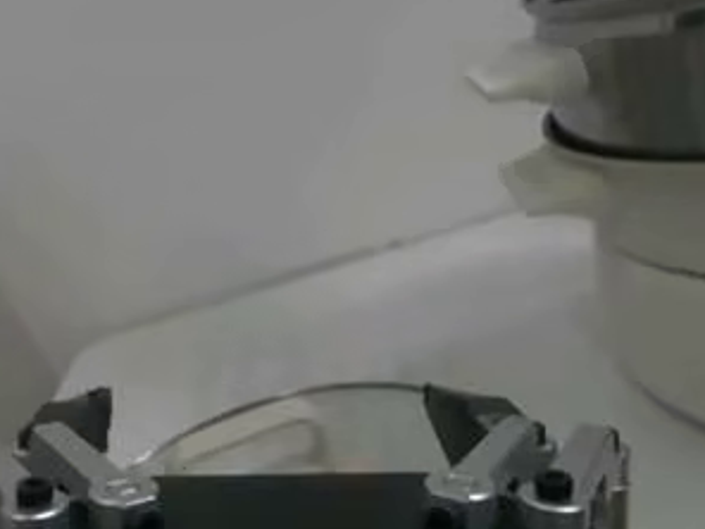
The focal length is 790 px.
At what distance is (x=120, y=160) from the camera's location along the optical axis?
2.406 ft

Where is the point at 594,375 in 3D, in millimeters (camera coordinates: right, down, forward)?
(139, 64, 493)

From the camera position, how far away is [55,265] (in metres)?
0.762

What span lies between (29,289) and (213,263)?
0.193 meters

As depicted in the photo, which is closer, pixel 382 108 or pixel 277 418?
pixel 277 418

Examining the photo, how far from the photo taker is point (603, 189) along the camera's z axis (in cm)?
38.7

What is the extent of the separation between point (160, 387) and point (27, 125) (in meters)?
0.294

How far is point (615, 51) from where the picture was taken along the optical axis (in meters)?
0.344

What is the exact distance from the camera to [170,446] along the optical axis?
0.529 metres

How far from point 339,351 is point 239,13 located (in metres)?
0.322

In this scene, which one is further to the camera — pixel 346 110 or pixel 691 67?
pixel 346 110

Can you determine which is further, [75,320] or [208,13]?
[75,320]

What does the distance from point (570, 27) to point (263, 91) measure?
40.9cm

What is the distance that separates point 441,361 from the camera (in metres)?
0.560

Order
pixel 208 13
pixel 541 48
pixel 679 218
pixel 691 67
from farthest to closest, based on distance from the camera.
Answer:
pixel 208 13 > pixel 541 48 > pixel 679 218 > pixel 691 67

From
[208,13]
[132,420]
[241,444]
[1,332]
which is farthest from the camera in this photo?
[1,332]

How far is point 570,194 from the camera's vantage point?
398 millimetres

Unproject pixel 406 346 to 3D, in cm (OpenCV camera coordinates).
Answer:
(3.6, 6.0, 59.2)

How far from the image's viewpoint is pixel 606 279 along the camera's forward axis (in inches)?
17.41

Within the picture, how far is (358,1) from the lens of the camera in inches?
27.85

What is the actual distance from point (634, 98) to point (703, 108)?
1.19 inches

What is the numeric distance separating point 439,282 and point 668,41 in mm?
379

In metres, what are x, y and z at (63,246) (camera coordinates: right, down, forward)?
(-0.292, -0.017, 0.756)
